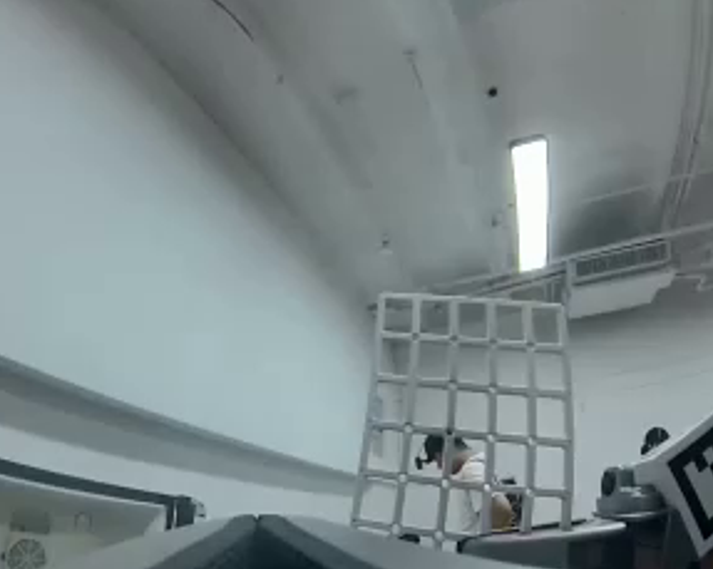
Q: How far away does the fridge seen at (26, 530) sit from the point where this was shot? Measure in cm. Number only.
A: 44.3
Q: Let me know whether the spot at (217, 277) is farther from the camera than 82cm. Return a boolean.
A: true
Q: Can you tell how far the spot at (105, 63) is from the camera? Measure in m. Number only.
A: 1.294
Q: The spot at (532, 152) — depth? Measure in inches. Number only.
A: 80.4
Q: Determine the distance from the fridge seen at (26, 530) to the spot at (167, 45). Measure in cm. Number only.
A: 214.7
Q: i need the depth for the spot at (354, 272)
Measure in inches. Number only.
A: 128.1
